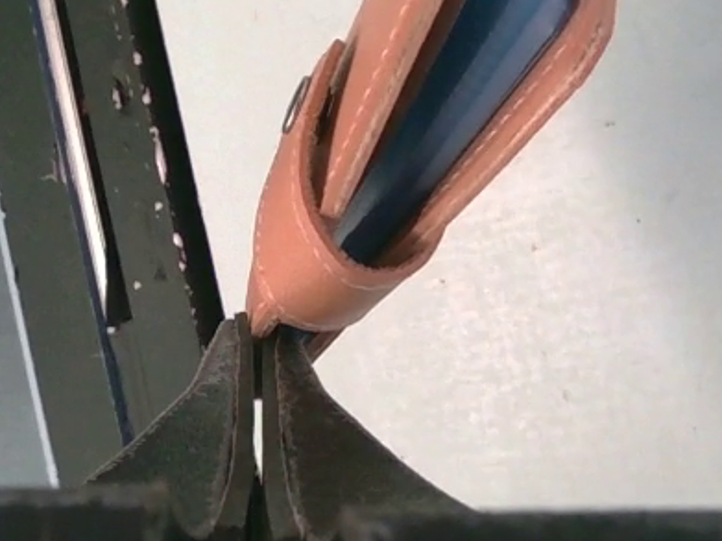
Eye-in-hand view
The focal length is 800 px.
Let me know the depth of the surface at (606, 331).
24.4 cm
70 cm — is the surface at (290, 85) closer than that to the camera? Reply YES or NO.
YES
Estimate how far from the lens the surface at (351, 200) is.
10.7 cm
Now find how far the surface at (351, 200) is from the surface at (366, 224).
0.4 cm
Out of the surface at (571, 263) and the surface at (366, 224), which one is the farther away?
The surface at (571, 263)
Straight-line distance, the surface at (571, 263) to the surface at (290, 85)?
12.0 cm
